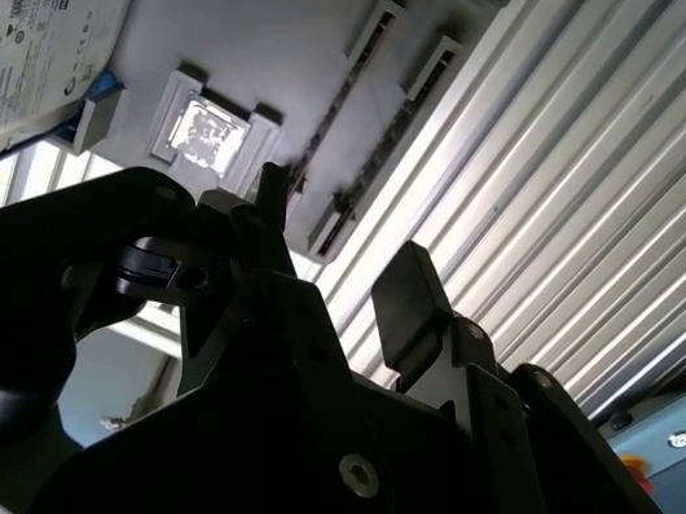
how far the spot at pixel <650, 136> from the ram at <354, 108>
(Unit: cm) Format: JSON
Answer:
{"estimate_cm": 17.7}
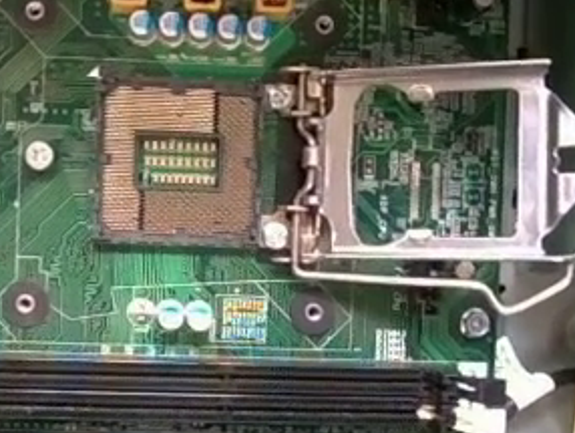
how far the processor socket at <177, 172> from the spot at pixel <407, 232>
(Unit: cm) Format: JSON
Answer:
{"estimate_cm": 5.9}
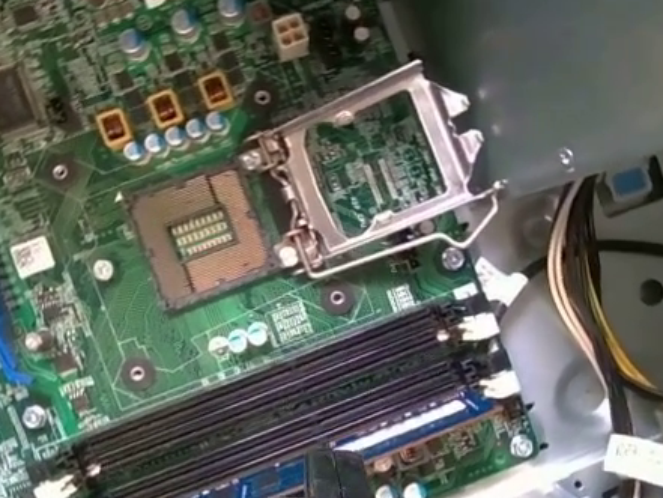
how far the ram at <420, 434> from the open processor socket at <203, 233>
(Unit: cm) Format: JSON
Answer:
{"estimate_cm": 9.8}
